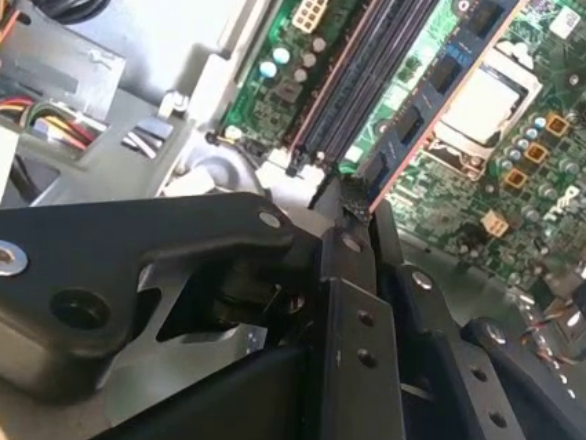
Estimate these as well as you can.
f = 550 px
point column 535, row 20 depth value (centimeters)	27.6
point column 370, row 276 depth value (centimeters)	11.4
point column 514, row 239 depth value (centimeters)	33.8
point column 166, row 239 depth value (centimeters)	9.2
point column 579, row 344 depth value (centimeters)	30.6
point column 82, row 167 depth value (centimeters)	22.8
